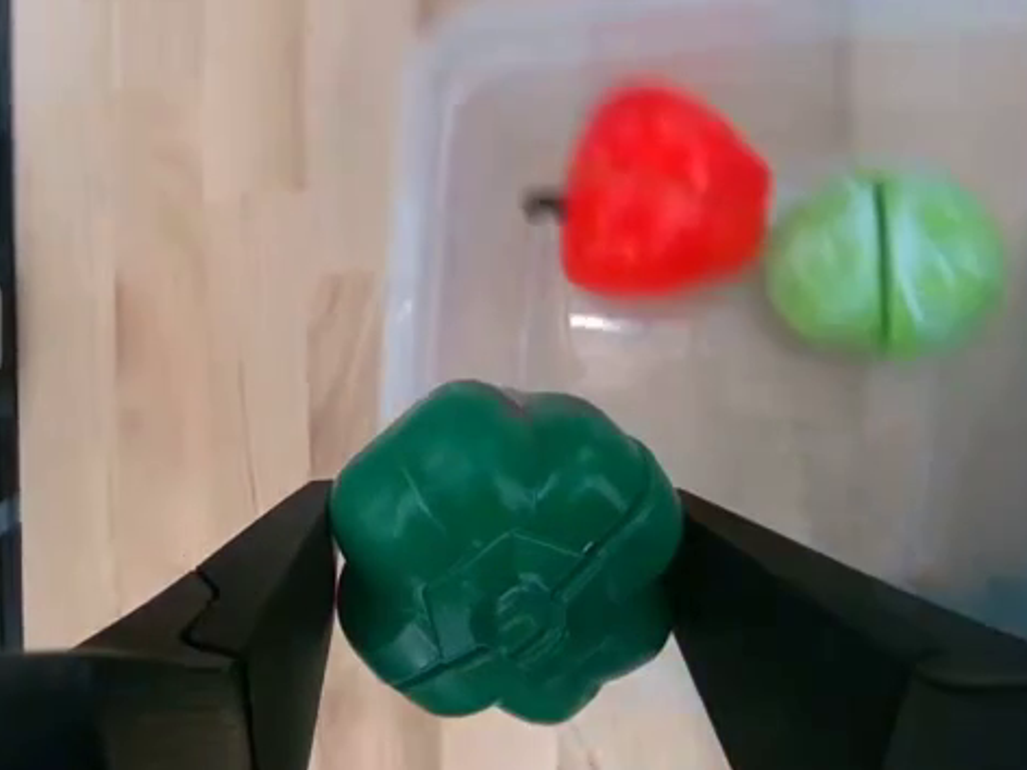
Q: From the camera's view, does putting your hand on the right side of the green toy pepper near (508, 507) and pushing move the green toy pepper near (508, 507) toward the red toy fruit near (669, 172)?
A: No.
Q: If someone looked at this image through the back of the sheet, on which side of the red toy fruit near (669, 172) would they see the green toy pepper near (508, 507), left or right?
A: Right.
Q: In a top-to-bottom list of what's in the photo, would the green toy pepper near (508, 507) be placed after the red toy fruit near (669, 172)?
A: Yes.
